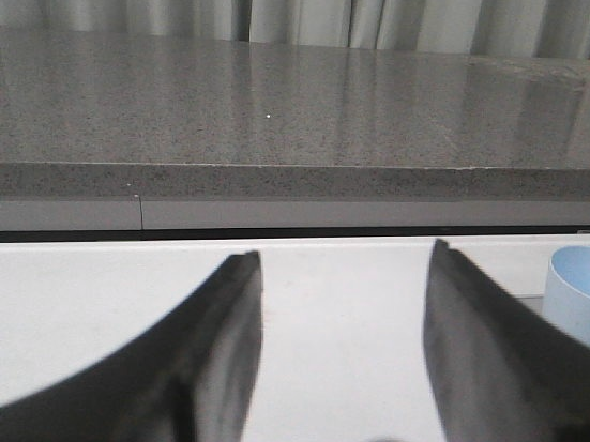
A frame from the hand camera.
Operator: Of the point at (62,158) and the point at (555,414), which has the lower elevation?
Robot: The point at (62,158).
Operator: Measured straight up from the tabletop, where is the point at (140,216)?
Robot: Approx. 2.3 centimeters.
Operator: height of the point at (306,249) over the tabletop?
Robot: Approx. 0.0 centimeters.
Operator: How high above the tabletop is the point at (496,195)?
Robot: Approx. 5.9 centimeters.
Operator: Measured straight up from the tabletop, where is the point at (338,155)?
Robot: Approx. 9.6 centimeters.
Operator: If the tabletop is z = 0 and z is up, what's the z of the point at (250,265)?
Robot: Approx. 28.0 centimeters.
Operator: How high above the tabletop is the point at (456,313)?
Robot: Approx. 28.2 centimeters.
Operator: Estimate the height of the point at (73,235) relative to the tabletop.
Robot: Approx. 0.0 centimeters.
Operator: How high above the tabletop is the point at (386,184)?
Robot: Approx. 7.4 centimeters.
